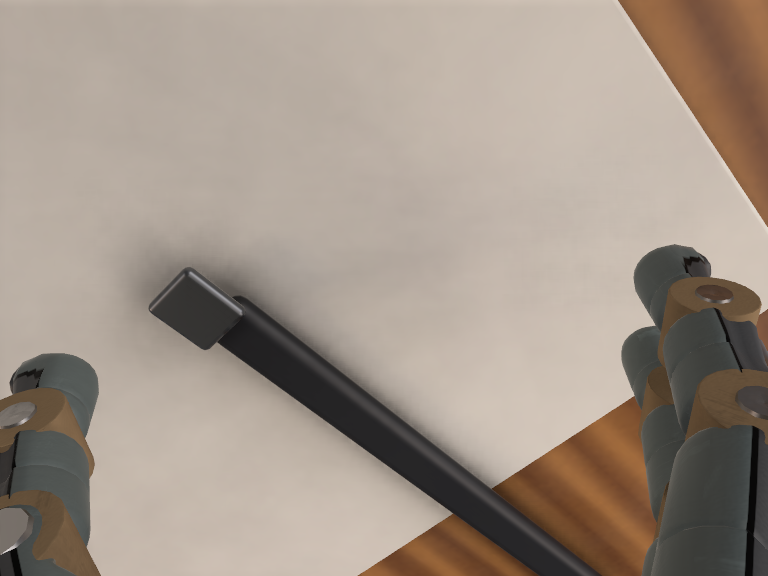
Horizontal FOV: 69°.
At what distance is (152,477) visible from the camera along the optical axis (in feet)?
0.627

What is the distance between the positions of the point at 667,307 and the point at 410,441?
0.336ft

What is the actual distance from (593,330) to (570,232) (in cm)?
3.5

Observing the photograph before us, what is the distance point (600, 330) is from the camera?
0.553 feet

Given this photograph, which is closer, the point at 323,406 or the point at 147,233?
the point at 147,233

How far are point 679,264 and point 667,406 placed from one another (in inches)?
1.03

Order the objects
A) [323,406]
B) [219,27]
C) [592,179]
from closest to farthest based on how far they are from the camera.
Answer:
1. [219,27]
2. [592,179]
3. [323,406]

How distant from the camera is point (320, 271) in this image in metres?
0.155

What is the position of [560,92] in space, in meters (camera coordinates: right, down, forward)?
(0.043, -0.047, 0.134)

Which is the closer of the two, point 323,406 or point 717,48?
point 717,48

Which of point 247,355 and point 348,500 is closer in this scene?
point 247,355

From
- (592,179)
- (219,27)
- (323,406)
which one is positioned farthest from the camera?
(323,406)

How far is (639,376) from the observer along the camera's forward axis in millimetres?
112

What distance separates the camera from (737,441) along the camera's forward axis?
2.49 inches

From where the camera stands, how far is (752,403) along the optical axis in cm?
6.8

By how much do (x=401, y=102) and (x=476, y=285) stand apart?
0.182 feet

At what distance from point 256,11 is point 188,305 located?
2.88 inches

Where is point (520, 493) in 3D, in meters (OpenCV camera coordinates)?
(0.051, 0.076, 0.206)

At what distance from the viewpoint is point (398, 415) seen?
0.182 m

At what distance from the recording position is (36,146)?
13.6 centimetres

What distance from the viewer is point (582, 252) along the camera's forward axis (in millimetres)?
156

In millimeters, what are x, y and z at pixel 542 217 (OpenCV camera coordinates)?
(43, -19, 150)
